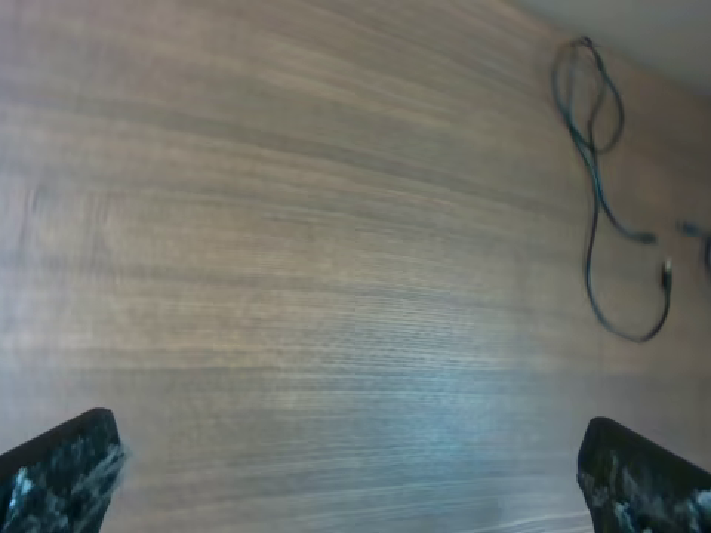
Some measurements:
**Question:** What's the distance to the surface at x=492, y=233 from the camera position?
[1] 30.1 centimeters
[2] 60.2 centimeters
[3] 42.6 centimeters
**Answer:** [3] 42.6 centimeters

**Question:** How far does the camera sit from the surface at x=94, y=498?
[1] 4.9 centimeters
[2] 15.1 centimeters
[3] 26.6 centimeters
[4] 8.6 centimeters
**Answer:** [4] 8.6 centimeters

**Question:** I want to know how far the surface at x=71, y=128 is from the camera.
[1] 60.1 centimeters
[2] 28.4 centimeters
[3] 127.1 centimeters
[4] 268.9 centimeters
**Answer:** [2] 28.4 centimeters

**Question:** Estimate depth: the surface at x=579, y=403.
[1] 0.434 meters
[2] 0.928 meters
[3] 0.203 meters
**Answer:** [1] 0.434 meters

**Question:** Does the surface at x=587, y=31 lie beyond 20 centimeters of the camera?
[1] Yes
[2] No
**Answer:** [1] Yes

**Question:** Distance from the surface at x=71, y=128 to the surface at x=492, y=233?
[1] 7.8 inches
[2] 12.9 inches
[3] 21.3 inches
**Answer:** [2] 12.9 inches

